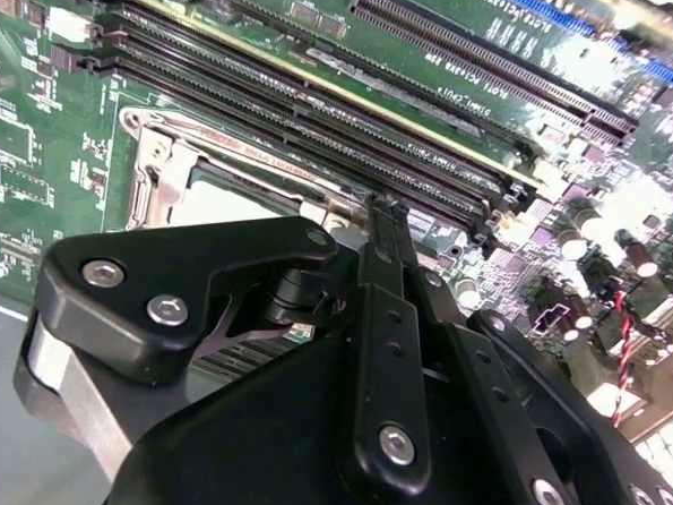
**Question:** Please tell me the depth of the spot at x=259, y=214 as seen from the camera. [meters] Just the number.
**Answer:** 0.165

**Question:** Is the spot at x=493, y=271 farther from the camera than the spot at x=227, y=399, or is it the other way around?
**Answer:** spot at x=493, y=271

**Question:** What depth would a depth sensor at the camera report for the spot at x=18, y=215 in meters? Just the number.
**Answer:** 0.192

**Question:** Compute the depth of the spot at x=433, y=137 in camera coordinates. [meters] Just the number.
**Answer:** 0.144

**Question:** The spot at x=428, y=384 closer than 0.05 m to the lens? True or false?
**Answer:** false

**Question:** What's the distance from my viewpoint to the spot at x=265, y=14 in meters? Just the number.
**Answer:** 0.133

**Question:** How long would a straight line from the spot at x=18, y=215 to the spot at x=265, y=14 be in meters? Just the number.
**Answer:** 0.140

